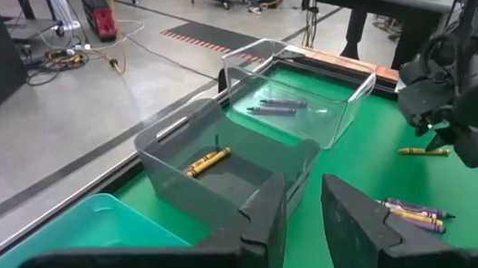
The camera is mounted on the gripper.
Prompt: Relative to the gripper in the camera image, which side does the yellow crayon seen at x=428, y=219 occupy, left or right?
[A] right
[B] left
Response: A

Prompt: After rotating the image 180 degrees, would the yellow crayon seen at x=428, y=219 be shown lower than the gold crayon seen at x=410, y=150?
[A] yes
[B] no
Response: B

Prompt: If the image were rotated a full 360 degrees, which side would the yellow crayon seen at x=428, y=219 be on, right or left?
[A] right
[B] left
Response: A

Prompt: For a loop over y counting down from height-1 in top-left-origin pixel coordinates, which is reached first, the gold crayon seen at x=410, y=150 or the yellow crayon seen at x=428, y=219?
[A] the gold crayon
[B] the yellow crayon
Response: B

